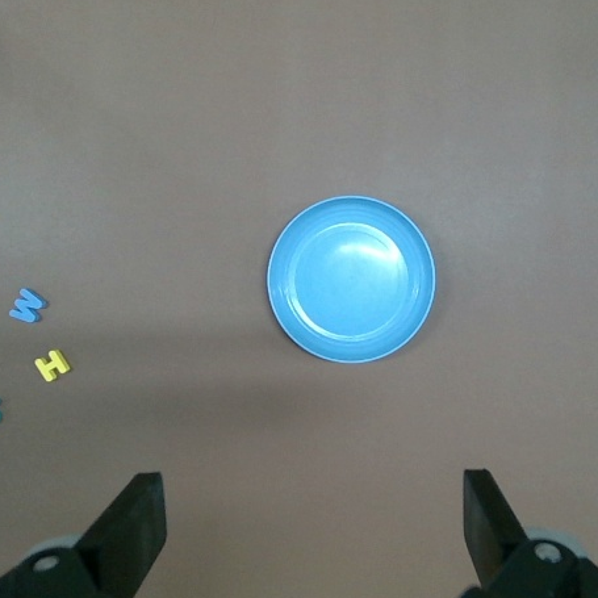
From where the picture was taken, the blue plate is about sixty-two centimetres away.
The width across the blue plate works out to twenty centimetres.
